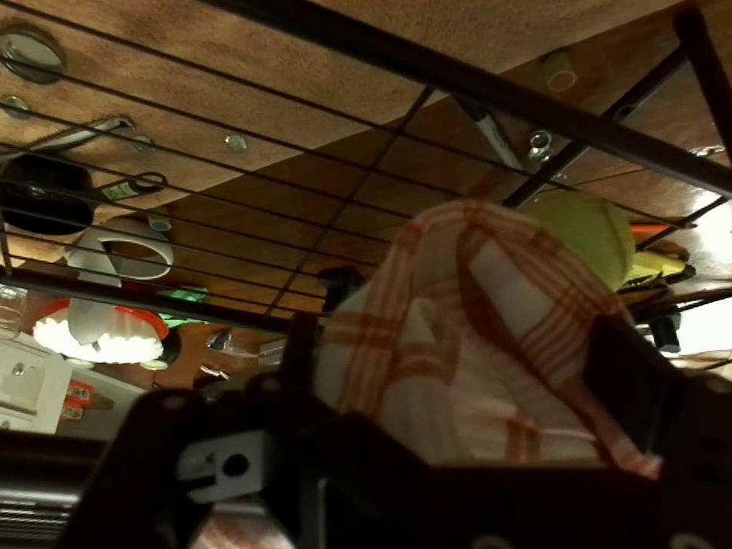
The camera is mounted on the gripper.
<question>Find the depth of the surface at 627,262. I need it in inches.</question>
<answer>~11.6 inches</answer>
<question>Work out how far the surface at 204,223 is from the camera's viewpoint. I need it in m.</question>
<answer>~0.567 metres</answer>
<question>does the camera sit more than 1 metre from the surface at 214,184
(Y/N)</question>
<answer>N</answer>
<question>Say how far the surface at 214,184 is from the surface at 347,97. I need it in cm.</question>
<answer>~16.1 centimetres</answer>
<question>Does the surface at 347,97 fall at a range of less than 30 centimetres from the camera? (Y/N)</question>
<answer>N</answer>
